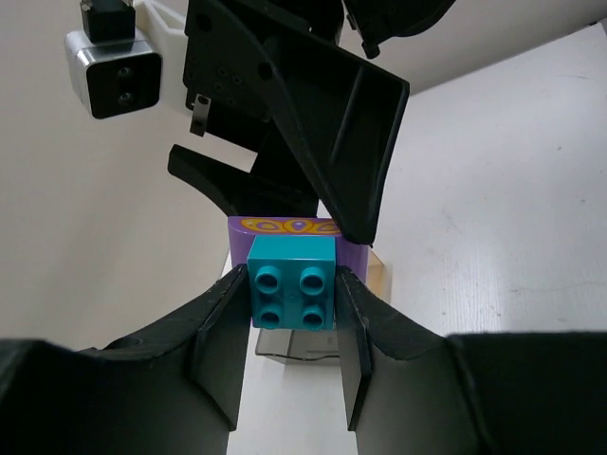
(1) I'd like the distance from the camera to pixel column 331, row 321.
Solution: 13.8 centimetres
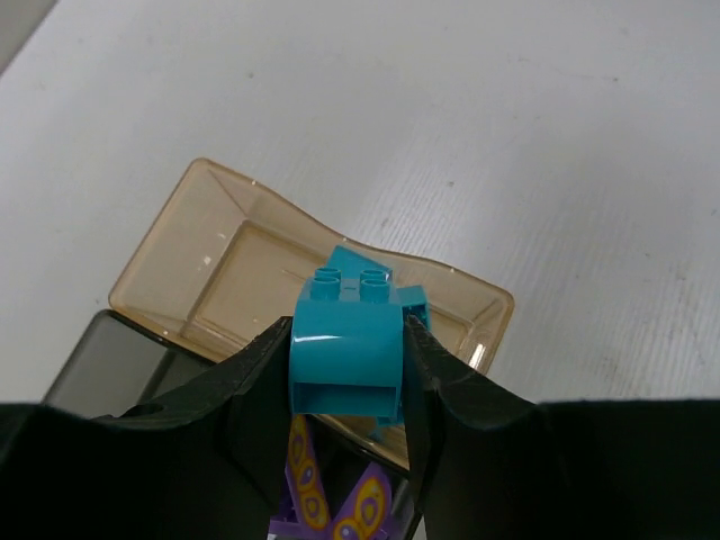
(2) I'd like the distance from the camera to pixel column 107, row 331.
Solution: 19.3 centimetres
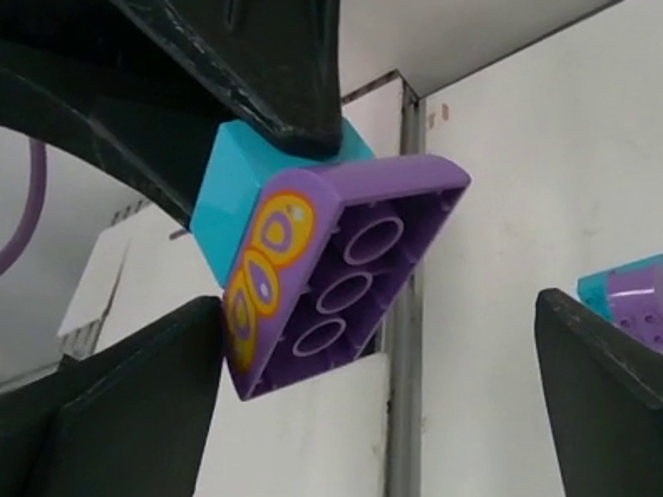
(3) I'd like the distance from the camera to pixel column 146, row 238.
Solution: 102.9 centimetres
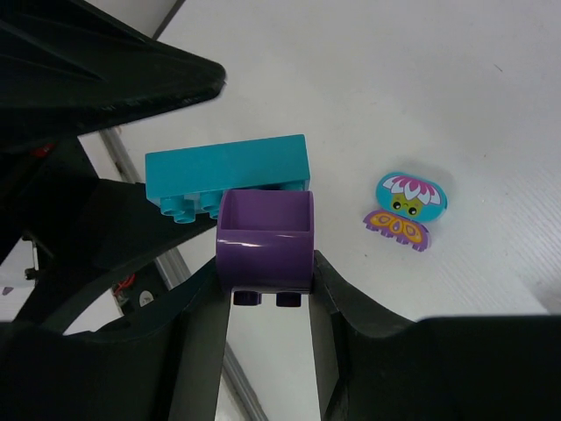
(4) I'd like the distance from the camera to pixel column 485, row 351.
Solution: 3.2 centimetres
